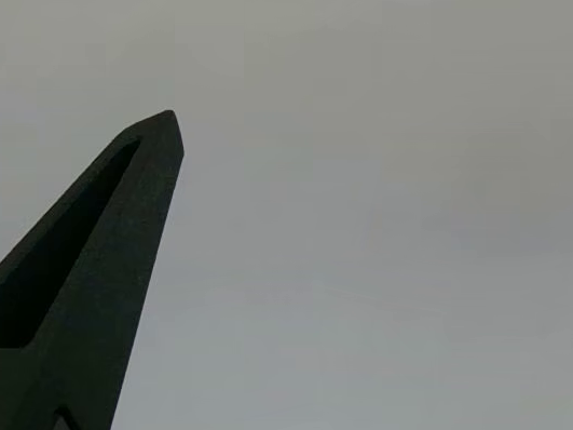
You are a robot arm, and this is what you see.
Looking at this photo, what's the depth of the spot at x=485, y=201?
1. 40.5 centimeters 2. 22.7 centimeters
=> 1.
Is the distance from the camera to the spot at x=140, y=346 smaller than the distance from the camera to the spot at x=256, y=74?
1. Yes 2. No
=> 1.
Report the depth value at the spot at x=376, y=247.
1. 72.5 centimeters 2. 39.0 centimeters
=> 2.
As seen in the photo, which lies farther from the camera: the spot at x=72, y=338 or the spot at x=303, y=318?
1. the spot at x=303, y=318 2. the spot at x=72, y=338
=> 1.
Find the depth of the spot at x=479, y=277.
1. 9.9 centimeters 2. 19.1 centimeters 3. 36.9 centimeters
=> 3.
